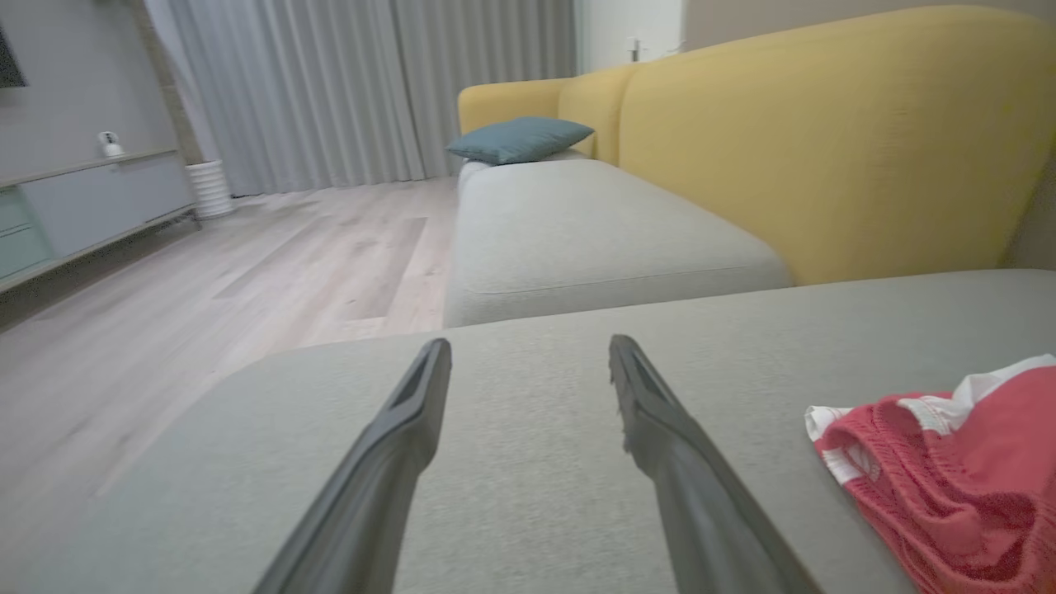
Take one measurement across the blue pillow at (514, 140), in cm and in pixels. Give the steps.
Real size ≈ 64.9 cm
Endpoints: (447, 147), (593, 132)
Size in the image = √((593 − 447)² + (147 − 132)²) = 147 px
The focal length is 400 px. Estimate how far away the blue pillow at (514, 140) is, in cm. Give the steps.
Distance = focal length × real size ÷ size in the image = 400 × 64.9 ÷ 147 = 176.6 cm
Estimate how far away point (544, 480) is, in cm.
24.1
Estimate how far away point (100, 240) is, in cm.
182.1
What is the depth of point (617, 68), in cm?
165.4
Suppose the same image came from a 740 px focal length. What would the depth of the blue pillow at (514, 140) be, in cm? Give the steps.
Distance = focal length × real size ÷ size in the image = 740 × 64.9 ÷ 147 = 326.7 cm
